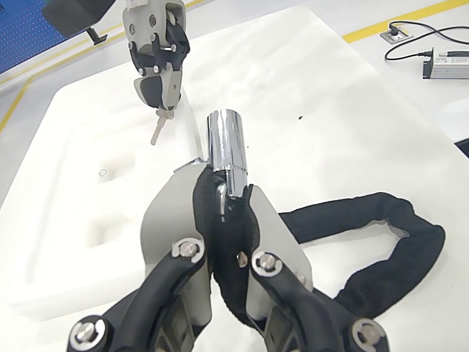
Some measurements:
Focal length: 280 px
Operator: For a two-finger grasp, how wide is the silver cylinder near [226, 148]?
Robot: I'd say 1.7 cm.
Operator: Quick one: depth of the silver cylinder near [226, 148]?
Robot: The camera is 13.0 cm from the silver cylinder near [226, 148].
